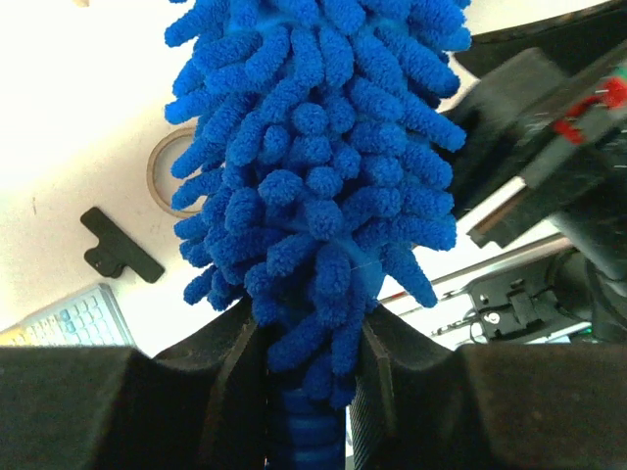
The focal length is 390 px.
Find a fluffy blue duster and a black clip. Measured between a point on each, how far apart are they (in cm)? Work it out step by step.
Fluffy blue duster: at (314, 95), depth: about 10.3 cm
Black clip: at (116, 252), depth: about 38.5 cm
Difference in the image plane: about 20.7 cm
Depth difference = 38.5 - 10.3 = 28.2 cm
Distance = sqrt(difference in the image plane^2 + depth difference^2) = sqrt(20.7^2 + 28.2^2) = 35.0 cm
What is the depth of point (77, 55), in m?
0.401
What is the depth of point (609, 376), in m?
0.033
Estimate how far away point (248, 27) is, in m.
0.104
